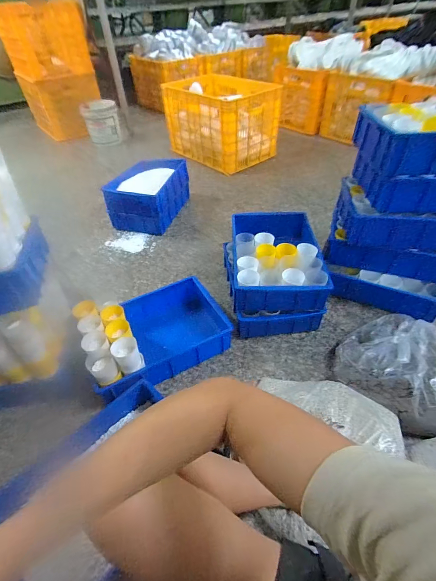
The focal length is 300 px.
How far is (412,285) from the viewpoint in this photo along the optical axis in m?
0.986

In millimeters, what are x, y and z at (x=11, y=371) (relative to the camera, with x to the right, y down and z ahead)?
(-483, 189, 697)

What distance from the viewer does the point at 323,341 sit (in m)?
0.939

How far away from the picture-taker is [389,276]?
1.019 metres

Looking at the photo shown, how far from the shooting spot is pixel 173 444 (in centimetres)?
28.7

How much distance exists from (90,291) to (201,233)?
21.98 inches

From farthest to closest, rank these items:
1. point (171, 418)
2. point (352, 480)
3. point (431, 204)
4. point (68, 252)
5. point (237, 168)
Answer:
point (237, 168) → point (68, 252) → point (431, 204) → point (171, 418) → point (352, 480)

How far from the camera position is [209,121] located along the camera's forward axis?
70.22 inches

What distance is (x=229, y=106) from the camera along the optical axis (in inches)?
64.33

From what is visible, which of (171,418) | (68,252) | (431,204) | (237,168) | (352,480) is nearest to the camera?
(352,480)

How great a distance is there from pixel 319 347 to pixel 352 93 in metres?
2.037

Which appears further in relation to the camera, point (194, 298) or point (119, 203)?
point (119, 203)

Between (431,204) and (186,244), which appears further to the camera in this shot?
(186,244)

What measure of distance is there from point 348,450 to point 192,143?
206.1 cm

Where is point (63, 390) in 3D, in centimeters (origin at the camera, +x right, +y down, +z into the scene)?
(-38.7, 25.0, 74.5)

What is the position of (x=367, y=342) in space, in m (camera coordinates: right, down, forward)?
(0.431, 0.148, 0.857)

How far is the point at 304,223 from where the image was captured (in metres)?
1.061

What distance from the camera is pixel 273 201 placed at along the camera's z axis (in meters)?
1.592

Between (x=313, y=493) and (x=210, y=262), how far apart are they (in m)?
1.046

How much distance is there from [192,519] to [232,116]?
1.803m

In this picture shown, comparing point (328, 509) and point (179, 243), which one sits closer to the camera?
point (328, 509)

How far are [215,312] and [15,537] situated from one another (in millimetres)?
717

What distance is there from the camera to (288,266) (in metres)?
0.894
